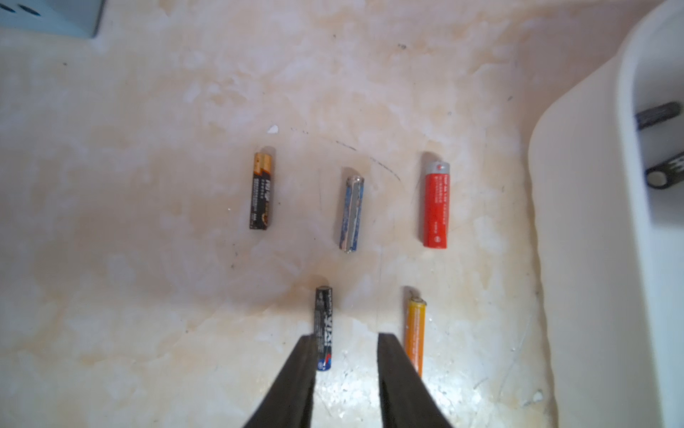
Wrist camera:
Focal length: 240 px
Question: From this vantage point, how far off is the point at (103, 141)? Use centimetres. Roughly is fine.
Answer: Approximately 15 cm.

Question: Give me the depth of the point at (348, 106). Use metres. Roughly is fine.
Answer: I'd estimate 0.16 m.

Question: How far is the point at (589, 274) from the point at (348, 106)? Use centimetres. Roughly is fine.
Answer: 15 cm or so.

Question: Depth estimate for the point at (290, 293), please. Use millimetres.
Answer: Maybe 145 mm.

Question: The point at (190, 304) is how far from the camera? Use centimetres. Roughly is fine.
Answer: Close to 14 cm.

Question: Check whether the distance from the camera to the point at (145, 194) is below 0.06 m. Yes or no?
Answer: no

